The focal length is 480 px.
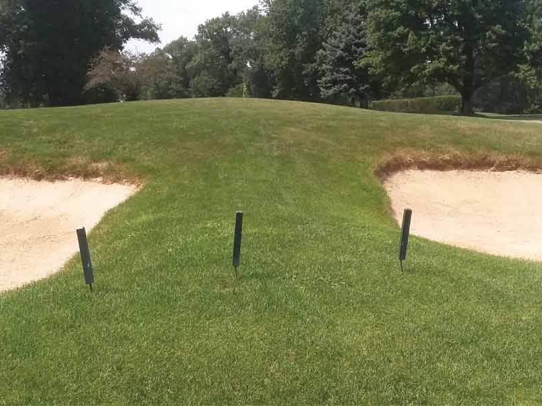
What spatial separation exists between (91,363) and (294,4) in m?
60.1

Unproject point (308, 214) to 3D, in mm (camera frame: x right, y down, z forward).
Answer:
(791, 251, 10178)

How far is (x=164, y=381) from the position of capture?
4.63 meters

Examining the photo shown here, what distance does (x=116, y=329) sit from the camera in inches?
215

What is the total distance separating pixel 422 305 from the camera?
20.8ft

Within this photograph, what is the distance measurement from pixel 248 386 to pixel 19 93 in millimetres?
54843

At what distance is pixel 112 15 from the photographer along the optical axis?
51550 mm

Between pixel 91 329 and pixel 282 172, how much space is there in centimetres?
848

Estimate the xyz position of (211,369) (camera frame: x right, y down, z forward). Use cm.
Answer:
(-61, 169, 483)

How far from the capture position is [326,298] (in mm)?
6378

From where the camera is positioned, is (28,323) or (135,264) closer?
(28,323)

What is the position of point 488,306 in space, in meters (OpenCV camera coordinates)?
(2.87, 1.37, 6.44)

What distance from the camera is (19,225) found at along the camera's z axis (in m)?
11.6

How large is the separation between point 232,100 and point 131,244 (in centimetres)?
1887

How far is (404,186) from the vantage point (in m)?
14.8

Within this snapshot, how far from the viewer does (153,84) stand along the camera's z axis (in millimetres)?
46167

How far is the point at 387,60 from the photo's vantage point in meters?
39.1

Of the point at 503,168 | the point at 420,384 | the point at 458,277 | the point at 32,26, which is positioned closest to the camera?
the point at 420,384

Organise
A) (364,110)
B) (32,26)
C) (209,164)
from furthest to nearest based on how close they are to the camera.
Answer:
(32,26)
(364,110)
(209,164)

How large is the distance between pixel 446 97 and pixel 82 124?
152 ft

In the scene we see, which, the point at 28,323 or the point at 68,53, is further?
the point at 68,53

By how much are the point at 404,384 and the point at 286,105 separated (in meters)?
20.6
